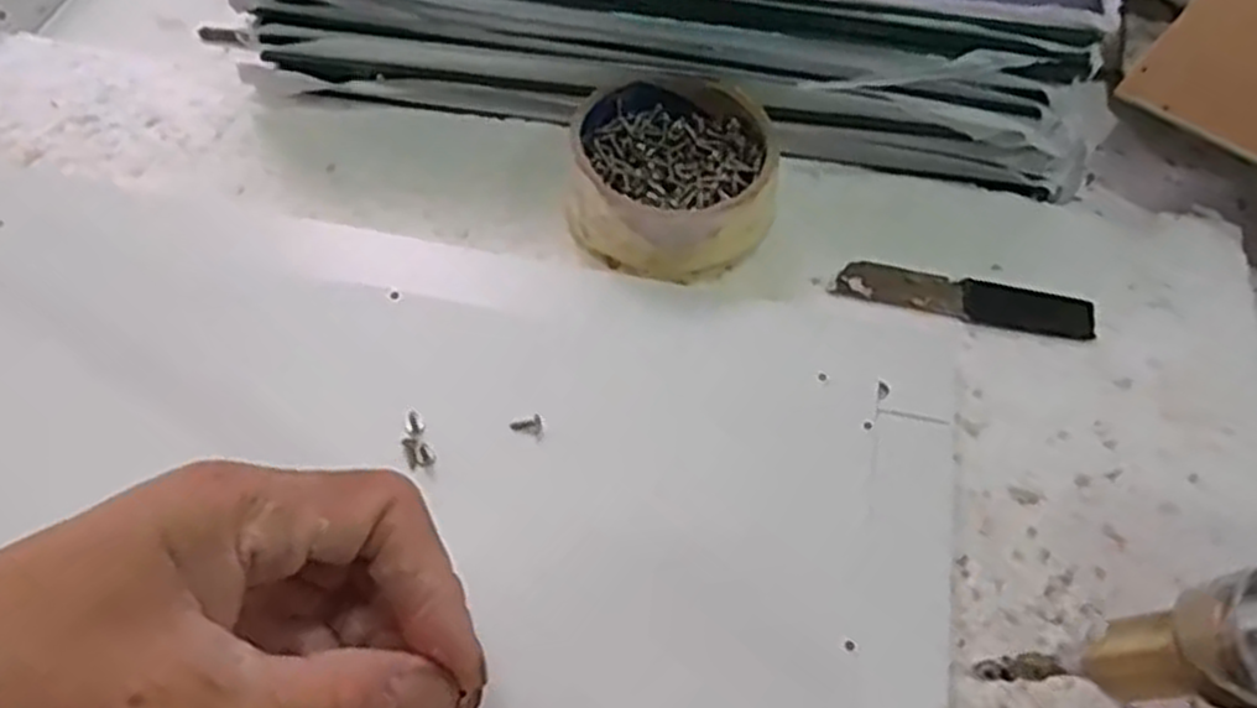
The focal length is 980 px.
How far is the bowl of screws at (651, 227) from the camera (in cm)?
40.5
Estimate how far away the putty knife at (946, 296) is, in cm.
39.2
